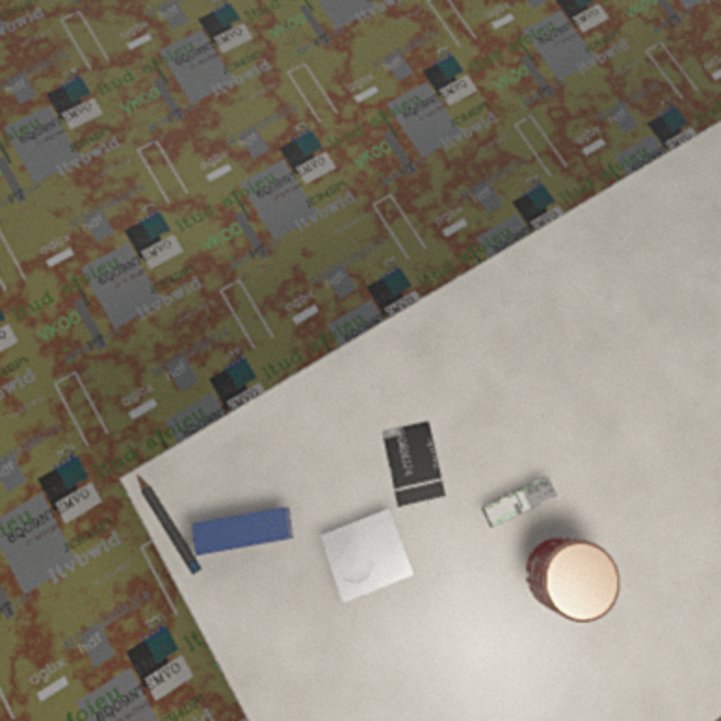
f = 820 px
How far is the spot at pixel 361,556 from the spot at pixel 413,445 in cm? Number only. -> 13
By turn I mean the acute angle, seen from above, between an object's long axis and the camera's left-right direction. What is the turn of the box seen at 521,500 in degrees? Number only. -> 24
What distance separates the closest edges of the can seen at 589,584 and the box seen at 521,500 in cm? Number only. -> 4
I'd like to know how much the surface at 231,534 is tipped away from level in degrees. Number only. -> 0
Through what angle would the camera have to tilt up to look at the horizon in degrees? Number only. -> 79
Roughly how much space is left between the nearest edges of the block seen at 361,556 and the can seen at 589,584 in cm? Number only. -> 12
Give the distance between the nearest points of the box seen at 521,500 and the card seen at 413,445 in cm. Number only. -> 4
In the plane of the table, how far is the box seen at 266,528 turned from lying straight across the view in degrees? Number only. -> 9
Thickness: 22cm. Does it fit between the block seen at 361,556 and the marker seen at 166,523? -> no
